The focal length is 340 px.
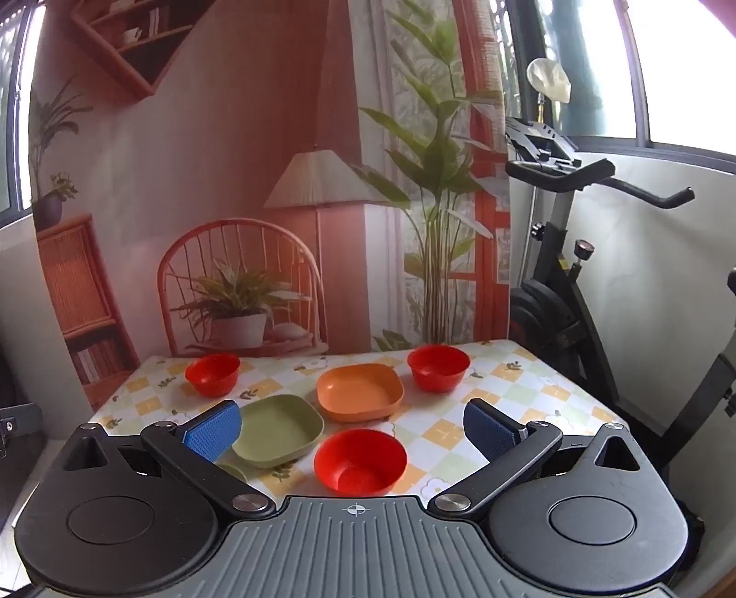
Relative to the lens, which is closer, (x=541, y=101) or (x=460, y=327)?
(x=460, y=327)

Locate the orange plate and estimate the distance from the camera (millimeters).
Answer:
(361, 391), 635 millimeters

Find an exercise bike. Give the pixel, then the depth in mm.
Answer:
(574, 285), 771 mm

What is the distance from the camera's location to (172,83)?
55.5 cm

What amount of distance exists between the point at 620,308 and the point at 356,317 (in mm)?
857

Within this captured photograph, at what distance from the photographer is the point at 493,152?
755 millimetres

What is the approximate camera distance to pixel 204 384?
60.5cm

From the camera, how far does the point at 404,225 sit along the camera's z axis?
81.0 cm

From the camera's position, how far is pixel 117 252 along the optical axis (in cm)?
68.9

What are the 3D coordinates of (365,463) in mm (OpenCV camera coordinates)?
(16, 202, 462)

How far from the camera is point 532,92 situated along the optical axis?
1.033 m

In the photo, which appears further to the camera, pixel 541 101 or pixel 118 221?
pixel 541 101

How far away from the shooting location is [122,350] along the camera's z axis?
0.816 metres

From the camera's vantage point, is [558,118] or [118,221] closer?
[118,221]

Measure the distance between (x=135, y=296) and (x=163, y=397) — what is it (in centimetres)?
30.0

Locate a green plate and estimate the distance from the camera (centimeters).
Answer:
[278, 430], 54.1 centimeters

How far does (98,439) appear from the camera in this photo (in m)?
0.068

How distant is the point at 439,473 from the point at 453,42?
953 mm

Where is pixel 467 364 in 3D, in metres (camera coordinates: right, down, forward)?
(0.212, 0.078, 0.610)

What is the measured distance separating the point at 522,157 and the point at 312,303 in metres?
0.681
